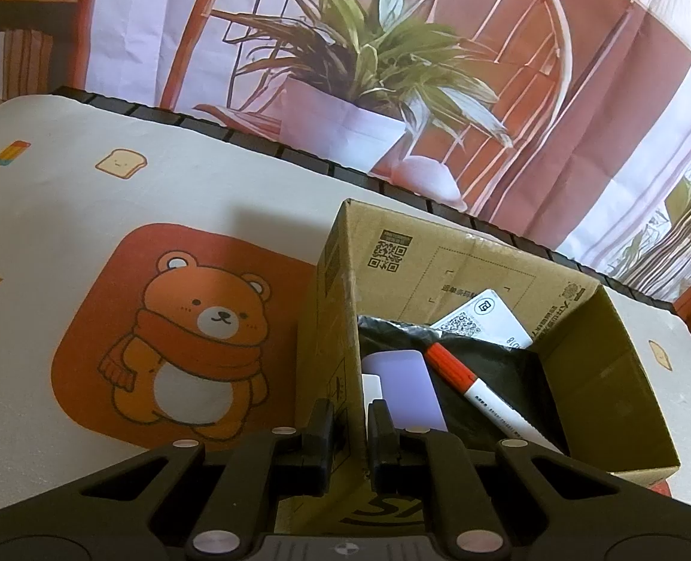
Operator: How far is the spot at pixel x=679, y=415 from me, looking through this camera?
Robot: 0.399 metres.
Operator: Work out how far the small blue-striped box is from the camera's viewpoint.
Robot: No small blue-striped box visible.
